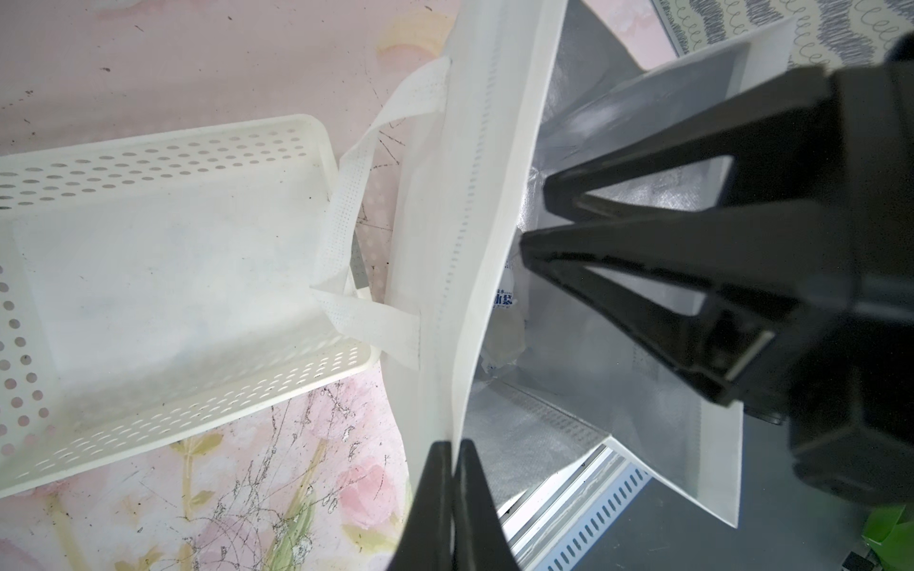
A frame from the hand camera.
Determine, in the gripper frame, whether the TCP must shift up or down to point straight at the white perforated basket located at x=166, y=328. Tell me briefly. The gripper should go down.
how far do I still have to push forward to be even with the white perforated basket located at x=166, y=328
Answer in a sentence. The gripper's remaining advance to be level with the white perforated basket located at x=166, y=328 is 196 mm.
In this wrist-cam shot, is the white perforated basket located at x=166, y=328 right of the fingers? no
